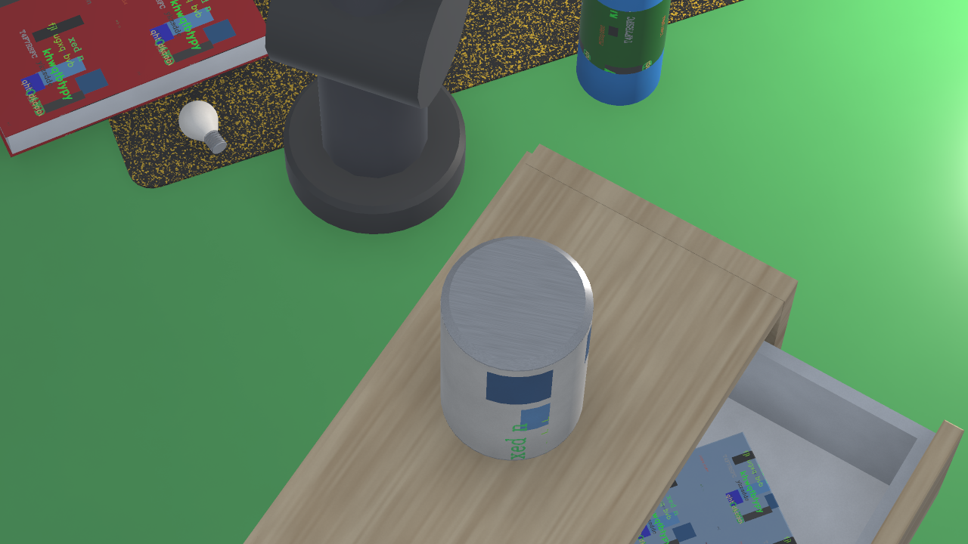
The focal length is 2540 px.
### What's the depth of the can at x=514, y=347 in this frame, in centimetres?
~121 cm

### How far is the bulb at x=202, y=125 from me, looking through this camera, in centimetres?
~175 cm

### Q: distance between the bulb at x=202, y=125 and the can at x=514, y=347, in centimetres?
~59 cm

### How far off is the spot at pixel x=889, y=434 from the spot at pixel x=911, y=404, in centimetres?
~33 cm

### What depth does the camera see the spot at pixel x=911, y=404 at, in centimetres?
~168 cm

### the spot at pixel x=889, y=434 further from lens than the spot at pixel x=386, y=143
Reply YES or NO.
NO

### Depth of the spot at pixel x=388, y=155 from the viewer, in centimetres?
~170 cm

